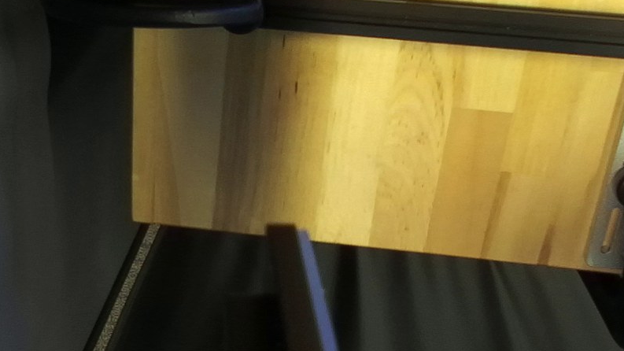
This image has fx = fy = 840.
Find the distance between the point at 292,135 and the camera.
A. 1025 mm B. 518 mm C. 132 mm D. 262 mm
B
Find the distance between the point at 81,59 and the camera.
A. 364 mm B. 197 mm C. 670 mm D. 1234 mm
C
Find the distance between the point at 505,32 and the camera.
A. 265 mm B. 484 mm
B
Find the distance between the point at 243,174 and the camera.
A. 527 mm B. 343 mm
A
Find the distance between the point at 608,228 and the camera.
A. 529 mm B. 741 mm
A
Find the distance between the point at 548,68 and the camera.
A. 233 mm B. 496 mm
B
